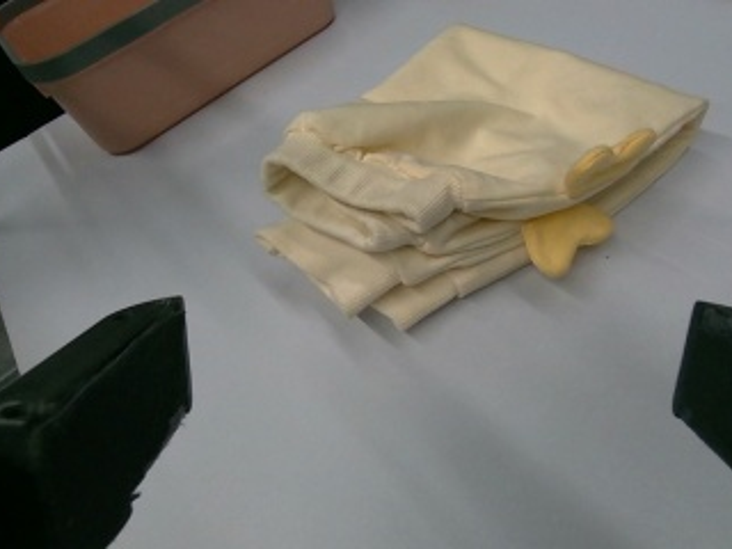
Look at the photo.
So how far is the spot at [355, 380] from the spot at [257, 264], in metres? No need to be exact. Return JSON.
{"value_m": 0.11}
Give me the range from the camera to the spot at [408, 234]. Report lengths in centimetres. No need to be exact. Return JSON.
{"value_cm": 22}
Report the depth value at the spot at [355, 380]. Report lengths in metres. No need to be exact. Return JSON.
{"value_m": 0.24}
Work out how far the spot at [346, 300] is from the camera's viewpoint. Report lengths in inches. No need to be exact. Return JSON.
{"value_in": 9}
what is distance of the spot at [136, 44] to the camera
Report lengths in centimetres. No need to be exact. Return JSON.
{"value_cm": 37}
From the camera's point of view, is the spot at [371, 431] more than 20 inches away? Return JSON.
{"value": false}
